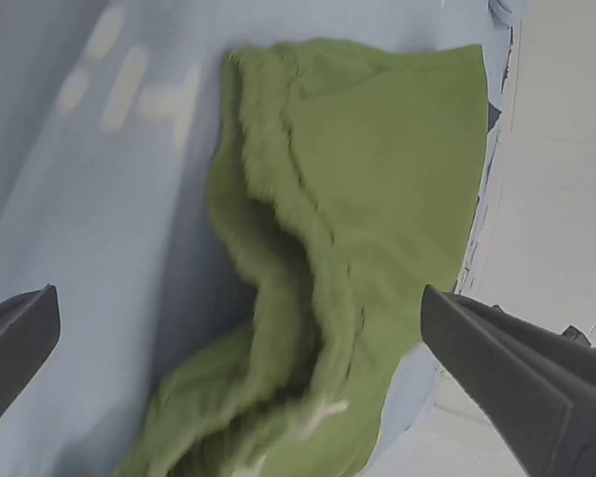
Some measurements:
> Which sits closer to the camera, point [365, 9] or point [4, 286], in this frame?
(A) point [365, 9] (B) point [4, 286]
B
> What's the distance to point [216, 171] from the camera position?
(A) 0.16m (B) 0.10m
A
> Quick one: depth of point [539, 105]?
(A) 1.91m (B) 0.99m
B
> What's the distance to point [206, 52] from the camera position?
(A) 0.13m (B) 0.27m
A
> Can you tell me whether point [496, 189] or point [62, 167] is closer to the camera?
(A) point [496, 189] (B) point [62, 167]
B
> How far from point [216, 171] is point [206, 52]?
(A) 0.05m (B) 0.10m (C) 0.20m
A
